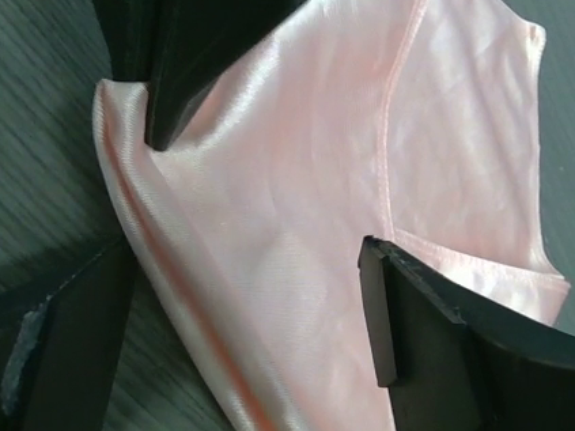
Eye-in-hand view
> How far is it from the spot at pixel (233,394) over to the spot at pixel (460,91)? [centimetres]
20.8 cm
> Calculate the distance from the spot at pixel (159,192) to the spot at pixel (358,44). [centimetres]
12.9 cm
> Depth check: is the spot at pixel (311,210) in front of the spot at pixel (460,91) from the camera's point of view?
Yes
